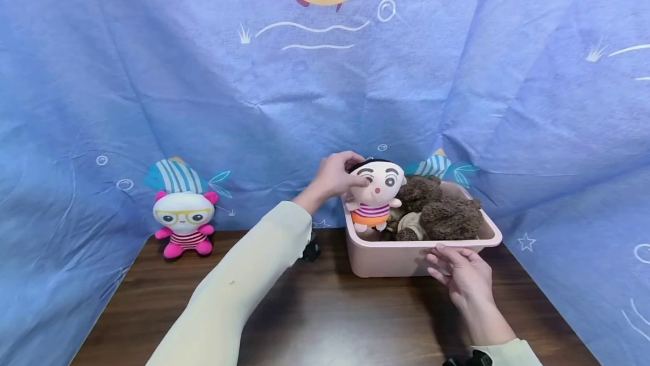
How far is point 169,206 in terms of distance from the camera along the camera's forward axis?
0.595m

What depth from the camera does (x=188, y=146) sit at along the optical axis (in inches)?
21.57

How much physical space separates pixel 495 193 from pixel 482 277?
0.821ft

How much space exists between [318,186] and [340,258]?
33.0cm

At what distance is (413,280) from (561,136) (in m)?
0.436

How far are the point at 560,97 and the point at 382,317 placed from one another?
546mm

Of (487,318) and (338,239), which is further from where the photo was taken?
(338,239)

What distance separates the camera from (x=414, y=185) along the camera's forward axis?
62.1 centimetres

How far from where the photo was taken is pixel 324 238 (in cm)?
76.5

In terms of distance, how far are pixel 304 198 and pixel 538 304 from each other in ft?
2.040

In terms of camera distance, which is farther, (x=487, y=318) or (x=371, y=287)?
(x=371, y=287)

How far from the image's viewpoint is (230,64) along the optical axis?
431 millimetres

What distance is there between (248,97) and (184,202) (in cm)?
31.6

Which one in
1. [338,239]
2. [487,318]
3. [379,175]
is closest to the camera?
[487,318]

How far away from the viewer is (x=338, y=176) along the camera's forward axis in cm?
47.3

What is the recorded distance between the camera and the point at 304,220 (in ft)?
1.324

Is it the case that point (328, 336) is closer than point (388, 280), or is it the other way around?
point (328, 336)

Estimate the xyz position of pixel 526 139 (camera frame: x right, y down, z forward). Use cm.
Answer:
(36.4, -8.7, 48.8)

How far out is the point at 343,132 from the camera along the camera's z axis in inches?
22.94

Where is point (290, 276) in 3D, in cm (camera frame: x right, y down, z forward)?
(-8.5, 25.1, 63.2)

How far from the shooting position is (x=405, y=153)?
24.37 inches

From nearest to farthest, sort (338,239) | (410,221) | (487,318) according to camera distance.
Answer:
(487,318), (410,221), (338,239)

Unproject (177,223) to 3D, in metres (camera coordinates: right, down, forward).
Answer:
(-0.347, 0.105, 0.609)
